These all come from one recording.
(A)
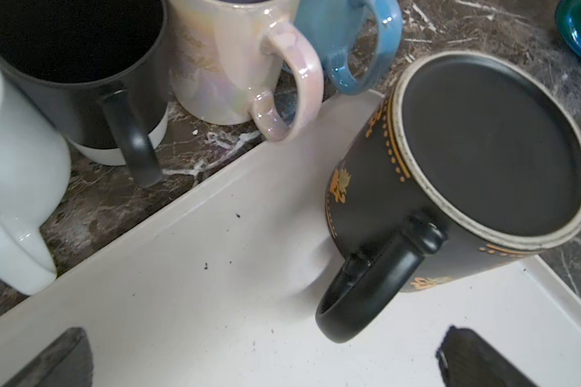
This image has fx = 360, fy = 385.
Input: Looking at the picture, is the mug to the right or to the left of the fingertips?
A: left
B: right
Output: B
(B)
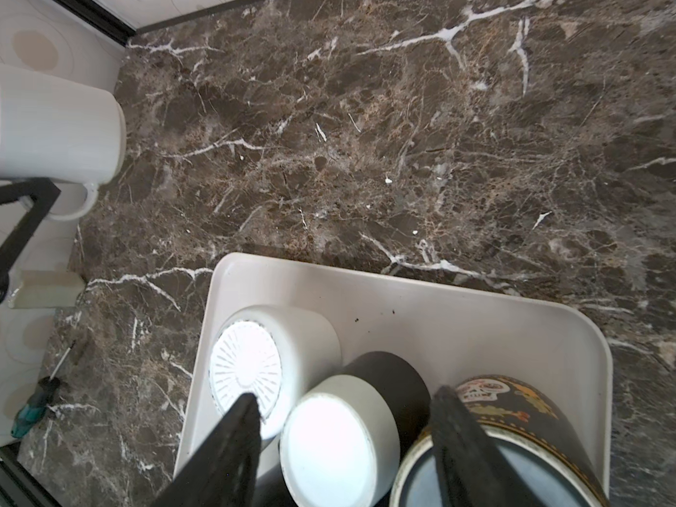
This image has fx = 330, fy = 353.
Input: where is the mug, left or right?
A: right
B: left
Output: B
